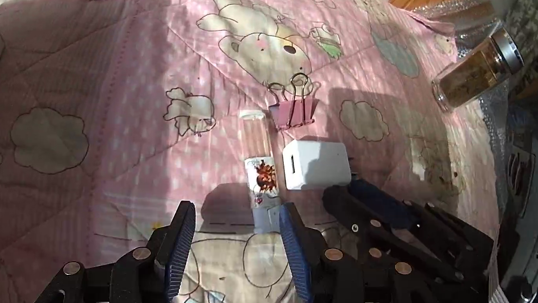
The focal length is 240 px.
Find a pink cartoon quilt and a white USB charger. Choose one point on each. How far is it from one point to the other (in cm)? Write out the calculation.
Pink cartoon quilt: pixel (121, 89), depth ~ 14.9 cm
White USB charger: pixel (317, 166), depth ~ 14.8 cm
Difference across the image ~ 14.0 cm
Depth difference = 14.9 - 14.8 = 0.1 cm
Straight-line distance = sqrt(difference across the image**2 + depth difference**2) = sqrt(14.0**2 + 0.1**2) = 14.0 cm
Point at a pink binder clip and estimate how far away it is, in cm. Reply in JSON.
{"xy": [293, 113], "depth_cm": 17.2}
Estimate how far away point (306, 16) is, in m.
0.241
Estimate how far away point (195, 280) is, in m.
0.121
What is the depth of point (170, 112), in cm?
15.4
